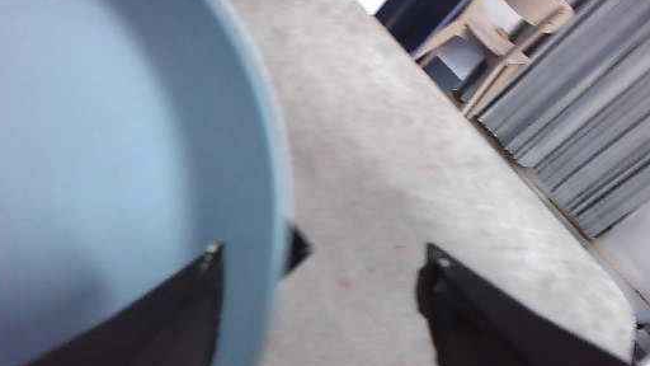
Give the distance from the end effector fingertips to the light blue plate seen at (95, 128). Give it in centimeters. Answer: 12.5
